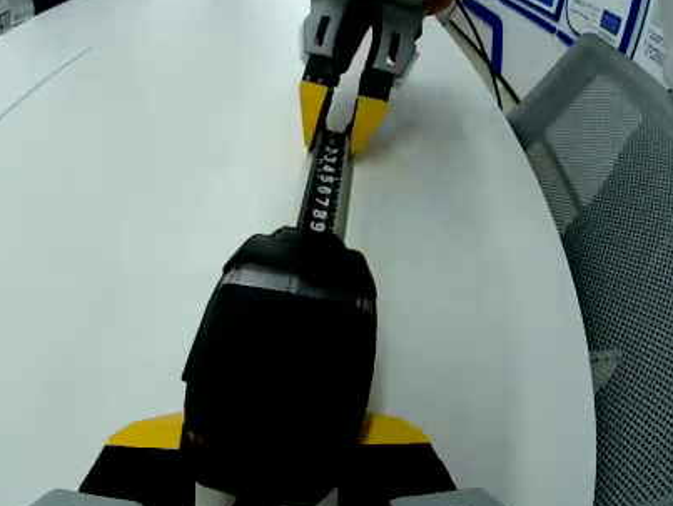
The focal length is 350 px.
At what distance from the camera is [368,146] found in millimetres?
268

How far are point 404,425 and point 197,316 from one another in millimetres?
110

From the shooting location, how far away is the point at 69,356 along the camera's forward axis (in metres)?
0.132

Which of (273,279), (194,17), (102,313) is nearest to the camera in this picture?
(273,279)

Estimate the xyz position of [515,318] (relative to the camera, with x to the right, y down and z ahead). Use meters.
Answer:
(0.108, 0.038, 0.190)

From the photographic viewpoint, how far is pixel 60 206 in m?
0.186

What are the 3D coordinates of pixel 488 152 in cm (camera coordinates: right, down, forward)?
(14.3, -9.1, 29.7)

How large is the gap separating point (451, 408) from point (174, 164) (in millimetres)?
230

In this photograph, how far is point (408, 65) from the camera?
0.749ft

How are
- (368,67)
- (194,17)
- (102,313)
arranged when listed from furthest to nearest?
1. (194,17)
2. (368,67)
3. (102,313)

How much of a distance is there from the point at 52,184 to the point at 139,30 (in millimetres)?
398

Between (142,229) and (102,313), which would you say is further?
(142,229)

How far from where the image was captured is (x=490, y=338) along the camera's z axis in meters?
0.180

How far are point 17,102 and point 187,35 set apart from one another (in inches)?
10.06

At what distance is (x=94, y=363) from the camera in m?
0.133

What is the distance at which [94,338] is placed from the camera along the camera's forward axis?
14.1 centimetres

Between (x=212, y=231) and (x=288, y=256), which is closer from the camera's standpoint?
(x=288, y=256)

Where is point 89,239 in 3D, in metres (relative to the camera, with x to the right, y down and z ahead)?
(-0.148, -0.008, 0.175)

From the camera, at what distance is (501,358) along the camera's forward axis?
0.567 feet

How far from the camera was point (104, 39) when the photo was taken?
40.0 centimetres

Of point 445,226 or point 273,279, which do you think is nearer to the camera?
point 273,279

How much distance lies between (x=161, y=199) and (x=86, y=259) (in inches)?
2.45

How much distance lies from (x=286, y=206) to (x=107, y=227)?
11.3cm
